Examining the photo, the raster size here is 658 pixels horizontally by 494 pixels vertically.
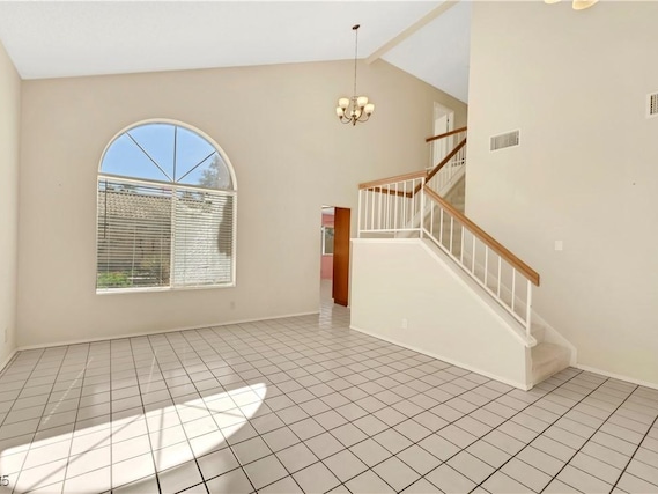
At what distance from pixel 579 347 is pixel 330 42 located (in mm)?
5803

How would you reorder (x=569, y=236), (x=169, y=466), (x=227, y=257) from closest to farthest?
(x=169, y=466) < (x=569, y=236) < (x=227, y=257)

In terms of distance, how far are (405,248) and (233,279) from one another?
292cm

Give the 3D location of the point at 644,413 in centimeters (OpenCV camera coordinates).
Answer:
(270, 143, 281)

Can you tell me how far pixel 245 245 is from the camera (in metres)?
5.35

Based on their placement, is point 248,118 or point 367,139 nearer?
point 248,118

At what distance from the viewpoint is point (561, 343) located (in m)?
3.98

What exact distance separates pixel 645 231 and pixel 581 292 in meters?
0.87

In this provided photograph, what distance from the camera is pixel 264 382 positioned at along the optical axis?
3052mm

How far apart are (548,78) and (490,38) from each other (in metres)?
1.18

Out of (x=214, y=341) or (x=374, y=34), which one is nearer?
(x=214, y=341)

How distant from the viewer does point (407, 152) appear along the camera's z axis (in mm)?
7669

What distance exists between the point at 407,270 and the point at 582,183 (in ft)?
7.40

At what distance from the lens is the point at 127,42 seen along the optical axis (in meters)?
3.38

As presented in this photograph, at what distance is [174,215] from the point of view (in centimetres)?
469

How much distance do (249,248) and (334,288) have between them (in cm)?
276

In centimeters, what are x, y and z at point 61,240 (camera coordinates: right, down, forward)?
(-345, -9, 383)

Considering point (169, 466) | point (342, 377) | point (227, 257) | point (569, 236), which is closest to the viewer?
point (169, 466)

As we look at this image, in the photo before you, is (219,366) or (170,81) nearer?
(219,366)

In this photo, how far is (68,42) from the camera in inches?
120

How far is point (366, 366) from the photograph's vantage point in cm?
357

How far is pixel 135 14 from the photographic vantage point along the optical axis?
2961 millimetres

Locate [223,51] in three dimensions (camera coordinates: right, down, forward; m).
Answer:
(-1.52, -2.81, 4.38)
